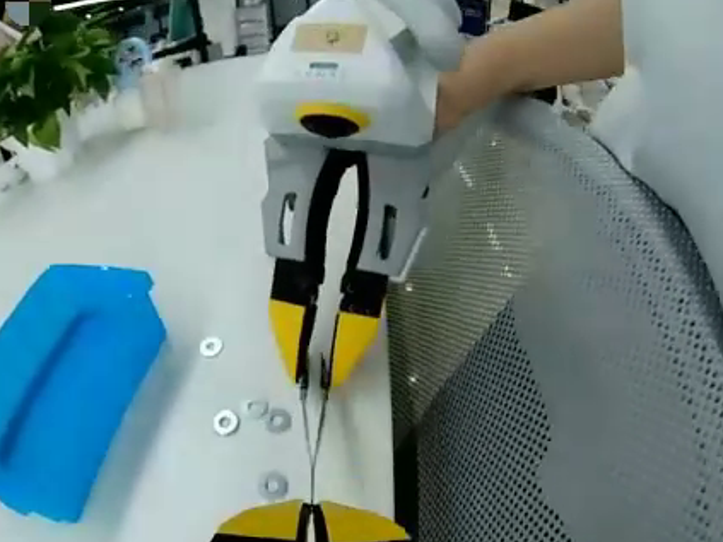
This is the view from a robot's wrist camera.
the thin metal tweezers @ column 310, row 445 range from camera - 18.2 centimetres
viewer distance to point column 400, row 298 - 29.3 centimetres
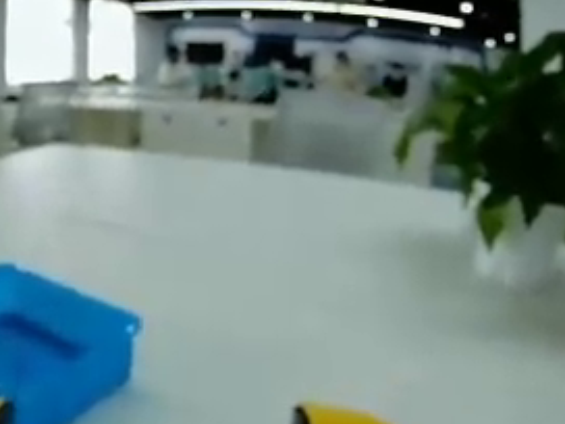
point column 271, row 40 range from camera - 503.8 centimetres
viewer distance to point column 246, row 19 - 500.2 centimetres
